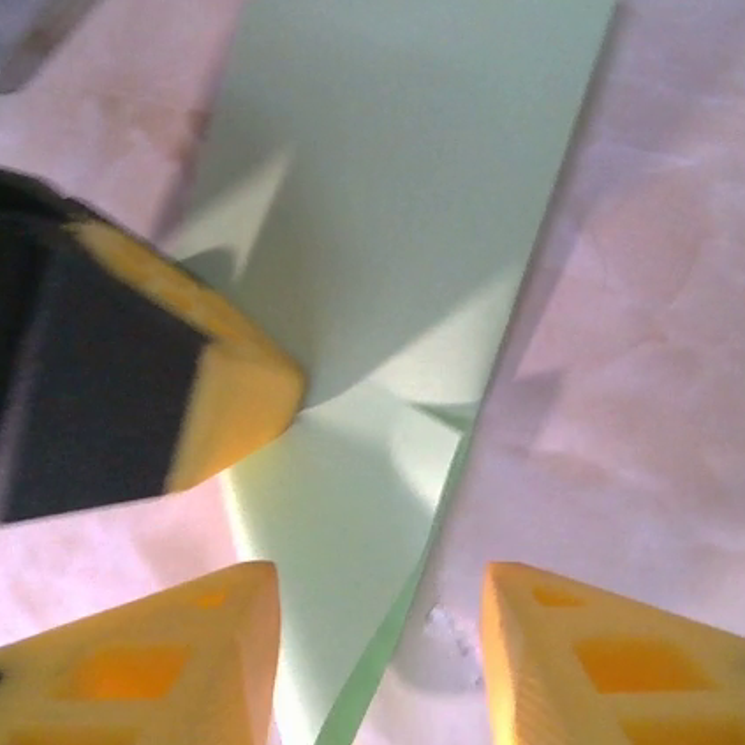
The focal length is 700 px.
the green paper at (402, 94) vert. offset from the gripper's centerline, wrist cam: 5 cm up
forward distance from the gripper tips along the gripper's pointing direction to the green paper at (402, 94): 10 cm
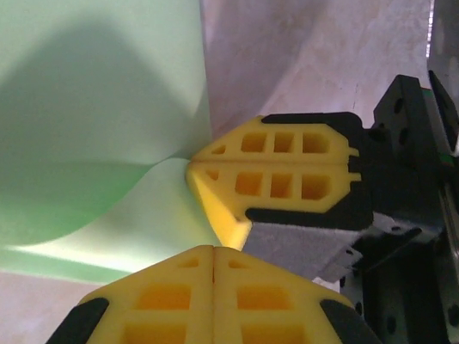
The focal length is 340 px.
the green paper at (74, 89) vert. offset from the gripper's centerline, wrist cam: 4 cm up
forward distance from the gripper tips along the gripper's pointing direction to the green paper at (74, 89): 3 cm
